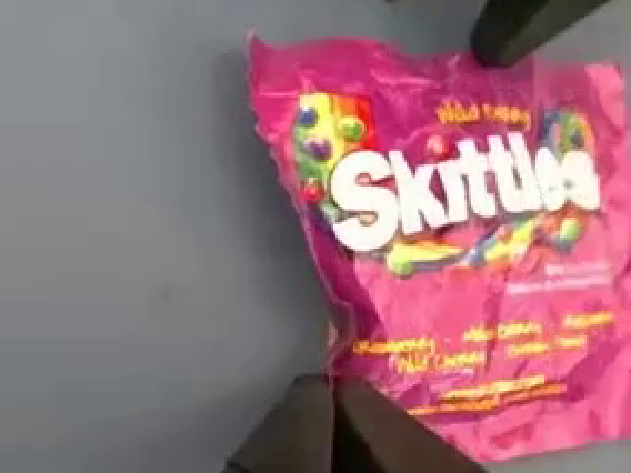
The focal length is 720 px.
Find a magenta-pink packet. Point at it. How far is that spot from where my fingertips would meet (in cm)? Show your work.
Where the fingertips would meet: at (340, 401), depth ~ 10.9 cm
Magenta-pink packet: at (454, 160), depth ~ 11.3 cm
Ahead = object depth - fingertip depth = 11.3 - 10.9 = 0.4 cm
Right of the fingertips ~ 1.8 cm
Down from the fingertips ~ -3.7 cm
Distance = sqrt(ahead**2 + right**2 + down**2) = sqrt(0.4**2 + 1.8**2 + (-3.7)**2) = 4.1 cm
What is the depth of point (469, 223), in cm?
11.3
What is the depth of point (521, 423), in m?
0.116
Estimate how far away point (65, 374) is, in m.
0.099
